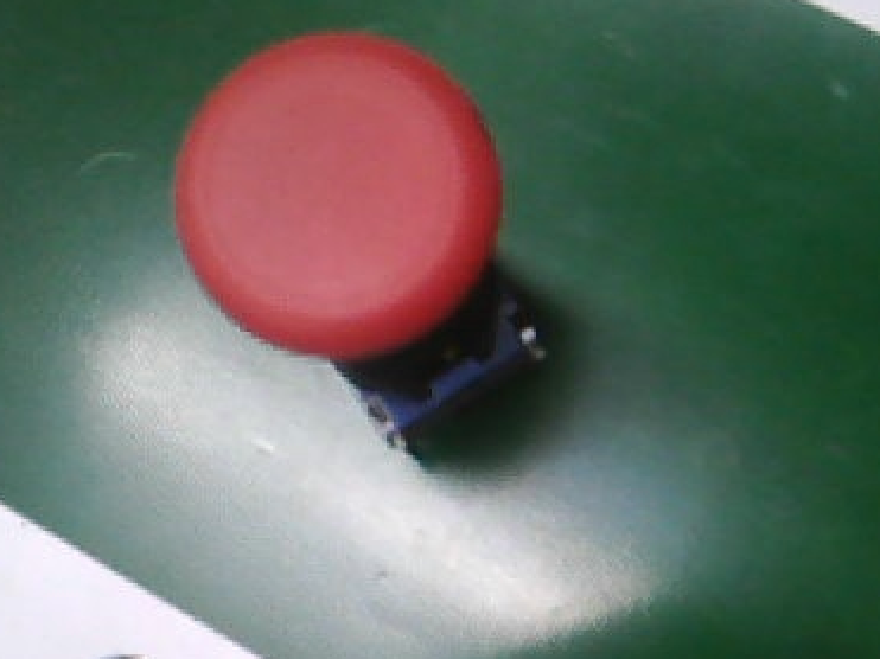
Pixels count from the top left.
The red button width?
Around 3.7 cm across.

